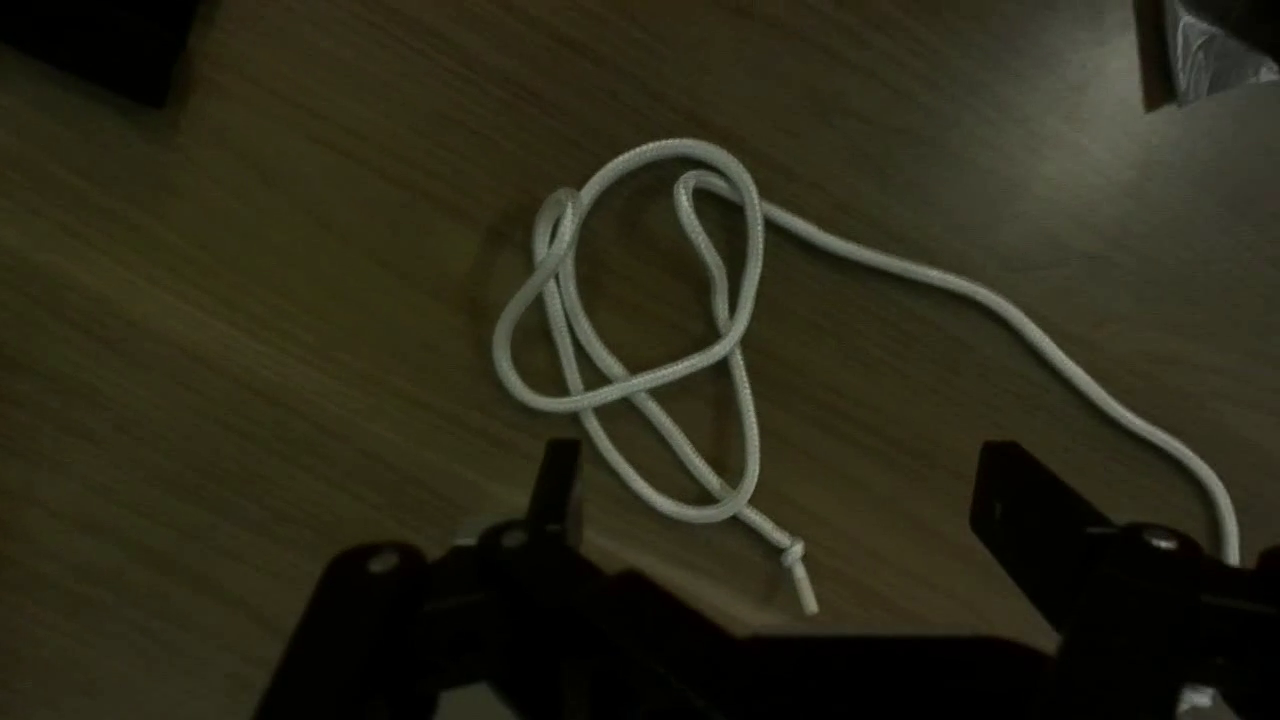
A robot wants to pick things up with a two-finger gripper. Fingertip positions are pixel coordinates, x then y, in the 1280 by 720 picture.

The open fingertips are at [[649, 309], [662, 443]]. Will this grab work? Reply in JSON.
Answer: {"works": true}

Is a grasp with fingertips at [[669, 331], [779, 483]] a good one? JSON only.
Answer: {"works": true}

